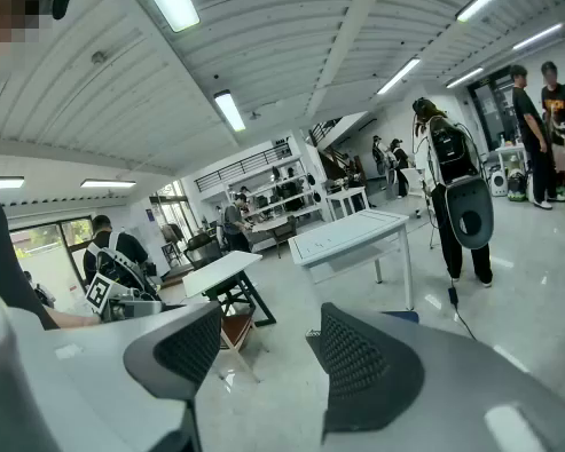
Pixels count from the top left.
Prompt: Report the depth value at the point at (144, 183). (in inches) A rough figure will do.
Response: 145

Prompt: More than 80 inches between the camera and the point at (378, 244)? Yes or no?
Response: no

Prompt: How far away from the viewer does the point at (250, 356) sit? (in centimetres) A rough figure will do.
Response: 128

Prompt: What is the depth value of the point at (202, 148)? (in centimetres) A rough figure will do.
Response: 345

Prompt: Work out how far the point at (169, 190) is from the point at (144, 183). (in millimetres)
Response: 885

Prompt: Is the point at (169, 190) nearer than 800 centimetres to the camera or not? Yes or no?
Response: yes

